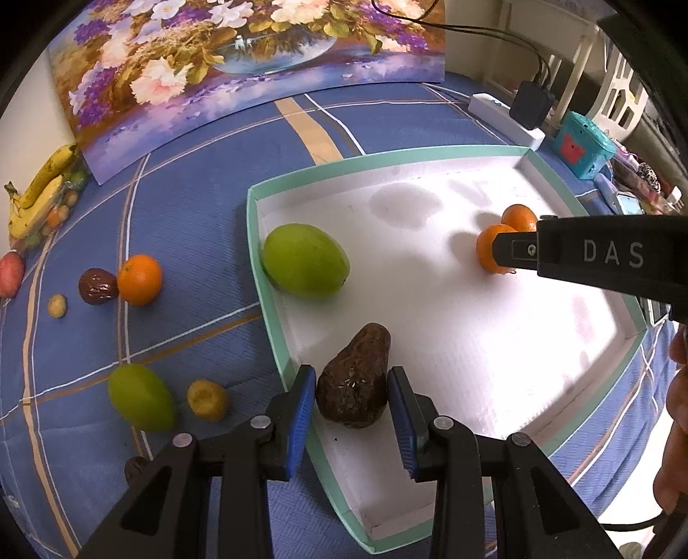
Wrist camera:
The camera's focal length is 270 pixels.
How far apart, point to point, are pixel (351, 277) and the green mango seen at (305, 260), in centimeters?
~4.0 centimeters
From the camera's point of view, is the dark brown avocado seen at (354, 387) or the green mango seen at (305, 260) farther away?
the green mango
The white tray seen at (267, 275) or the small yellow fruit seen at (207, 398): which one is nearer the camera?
the small yellow fruit
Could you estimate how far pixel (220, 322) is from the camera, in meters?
~0.153 meters
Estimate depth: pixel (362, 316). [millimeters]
~154 millimeters
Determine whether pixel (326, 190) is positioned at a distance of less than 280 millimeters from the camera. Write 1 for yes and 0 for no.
1
